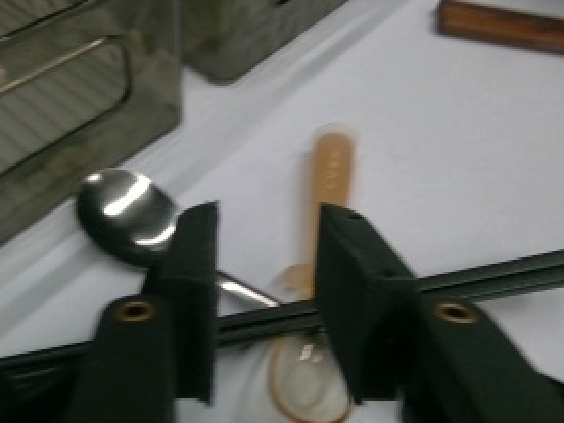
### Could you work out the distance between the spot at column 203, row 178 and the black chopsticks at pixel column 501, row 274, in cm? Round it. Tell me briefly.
Roughly 12 cm.

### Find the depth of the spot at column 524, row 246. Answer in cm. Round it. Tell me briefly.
20 cm.

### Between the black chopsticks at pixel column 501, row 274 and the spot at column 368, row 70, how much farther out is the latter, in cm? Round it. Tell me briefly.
9 cm farther.

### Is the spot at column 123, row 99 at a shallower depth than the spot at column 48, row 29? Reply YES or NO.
NO

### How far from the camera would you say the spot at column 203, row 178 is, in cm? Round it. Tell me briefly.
Somewhere near 20 cm.

